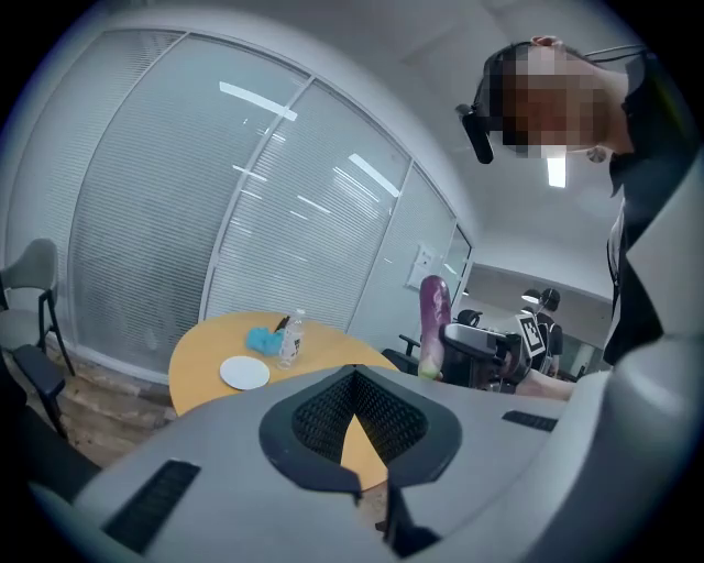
<question>If I'm looking through this camera, how far away is the round white plate at (243,373), in meters? Reply in plain English.</question>
<answer>The distance from the camera to the round white plate at (243,373) is 0.431 m.</answer>
<question>Check: the crumpled blue cloth at (261,340) nearer than 1 m to camera?</question>
<answer>Yep</answer>
<question>For this image, determine the depth of point (469,190). Give it in meters. Reply in plain English.</question>
<answer>The camera depth at point (469,190) is 2.087 m.</answer>
